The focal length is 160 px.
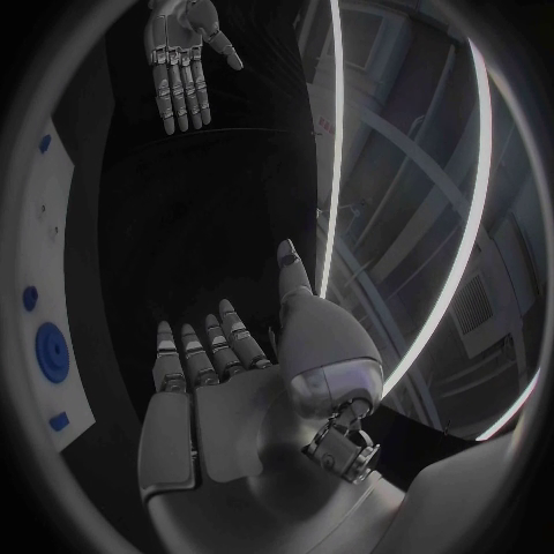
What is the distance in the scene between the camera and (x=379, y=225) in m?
1.604

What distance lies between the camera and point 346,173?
173.3cm
